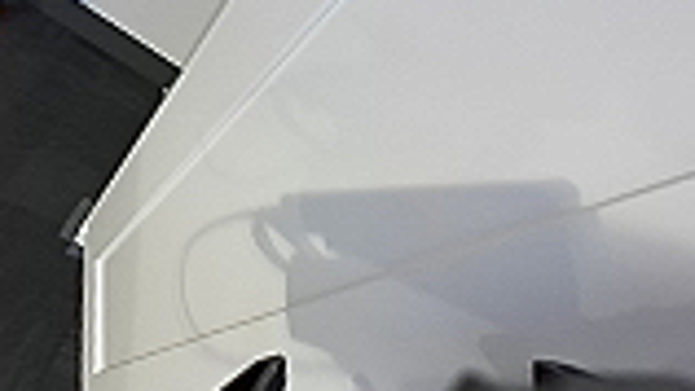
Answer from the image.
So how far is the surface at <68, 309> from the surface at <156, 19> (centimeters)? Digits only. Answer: 73.8
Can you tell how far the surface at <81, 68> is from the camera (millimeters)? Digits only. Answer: 1006
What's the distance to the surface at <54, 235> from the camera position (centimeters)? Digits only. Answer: 81.2
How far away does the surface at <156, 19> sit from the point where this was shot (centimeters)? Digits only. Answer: 102.0
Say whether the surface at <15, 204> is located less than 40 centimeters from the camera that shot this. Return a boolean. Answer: false
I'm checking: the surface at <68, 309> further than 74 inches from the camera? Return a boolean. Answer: false
